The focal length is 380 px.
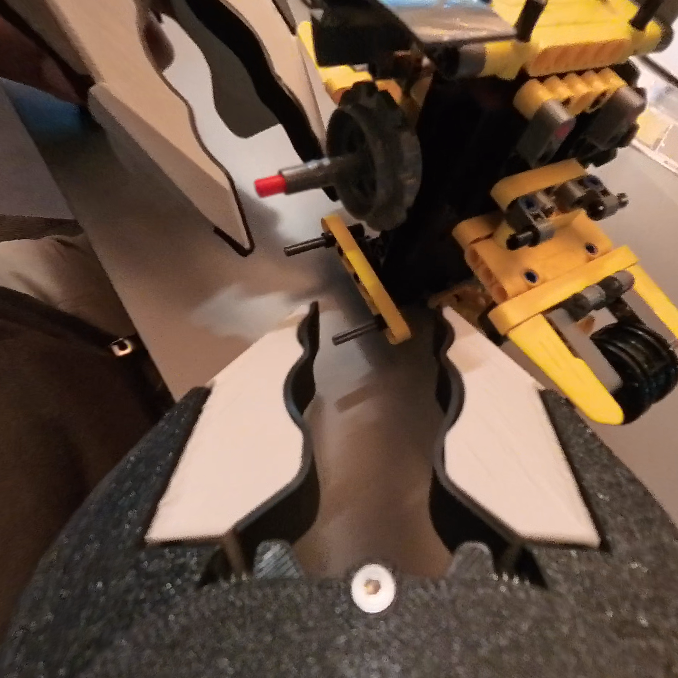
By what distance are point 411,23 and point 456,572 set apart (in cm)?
10.0

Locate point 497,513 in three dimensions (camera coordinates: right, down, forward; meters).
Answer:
(0.028, 0.030, 0.062)

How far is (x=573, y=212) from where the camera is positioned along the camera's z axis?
0.395 ft

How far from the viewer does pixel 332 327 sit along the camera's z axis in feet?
0.614

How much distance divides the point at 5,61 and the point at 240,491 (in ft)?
0.622

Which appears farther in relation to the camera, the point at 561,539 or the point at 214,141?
the point at 214,141

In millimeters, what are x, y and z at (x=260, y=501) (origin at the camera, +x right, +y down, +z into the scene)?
(-13, 29, 69)

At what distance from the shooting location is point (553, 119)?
0.308ft

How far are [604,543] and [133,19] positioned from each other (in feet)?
0.614

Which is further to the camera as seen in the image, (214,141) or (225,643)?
(214,141)

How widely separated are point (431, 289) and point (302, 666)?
154 mm

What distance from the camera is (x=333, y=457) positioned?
0.528ft

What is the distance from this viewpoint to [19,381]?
20.0 centimetres

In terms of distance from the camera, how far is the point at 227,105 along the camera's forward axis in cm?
19.5

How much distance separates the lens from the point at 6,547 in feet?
0.519

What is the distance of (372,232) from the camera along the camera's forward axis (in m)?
0.211
